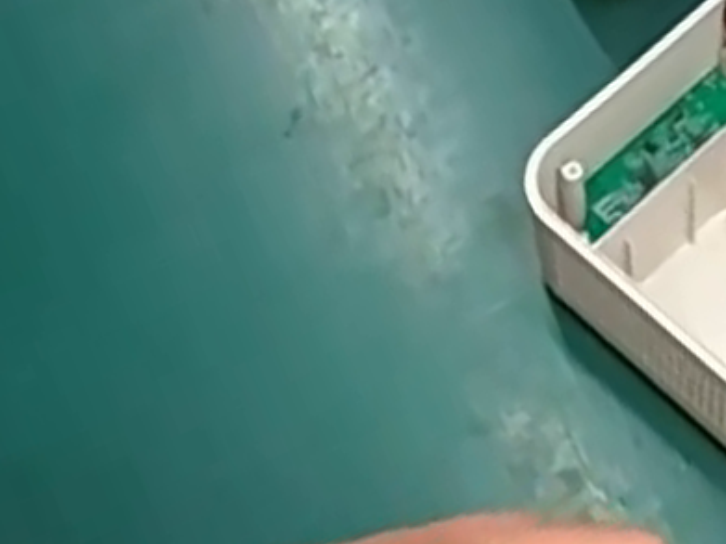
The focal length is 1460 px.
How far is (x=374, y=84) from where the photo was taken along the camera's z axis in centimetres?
38.9

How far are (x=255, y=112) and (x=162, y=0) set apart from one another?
0.048 m

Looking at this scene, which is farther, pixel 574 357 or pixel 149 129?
pixel 149 129

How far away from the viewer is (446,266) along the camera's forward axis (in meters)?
0.363

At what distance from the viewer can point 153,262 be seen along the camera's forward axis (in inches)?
14.89

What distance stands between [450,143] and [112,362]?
0.326 feet

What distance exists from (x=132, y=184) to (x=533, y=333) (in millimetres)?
115

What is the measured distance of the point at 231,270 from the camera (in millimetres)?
372

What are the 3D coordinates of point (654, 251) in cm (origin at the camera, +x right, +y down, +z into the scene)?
(6.9, -0.5, 34.4)

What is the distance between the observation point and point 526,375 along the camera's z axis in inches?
13.57

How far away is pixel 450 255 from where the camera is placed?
36.5 cm

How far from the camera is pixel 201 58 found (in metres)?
0.401

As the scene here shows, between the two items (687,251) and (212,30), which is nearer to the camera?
(687,251)

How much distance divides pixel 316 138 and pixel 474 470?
0.101 meters

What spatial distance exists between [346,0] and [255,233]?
0.072 meters

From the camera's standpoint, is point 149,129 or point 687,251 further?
point 149,129

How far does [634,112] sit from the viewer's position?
1.108ft

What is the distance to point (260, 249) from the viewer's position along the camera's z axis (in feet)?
1.226

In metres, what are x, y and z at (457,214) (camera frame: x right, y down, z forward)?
(0.024, -0.014, 0.368)

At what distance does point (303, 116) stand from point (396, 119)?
24mm

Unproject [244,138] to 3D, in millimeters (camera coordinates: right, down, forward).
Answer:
(-30, -35, 386)
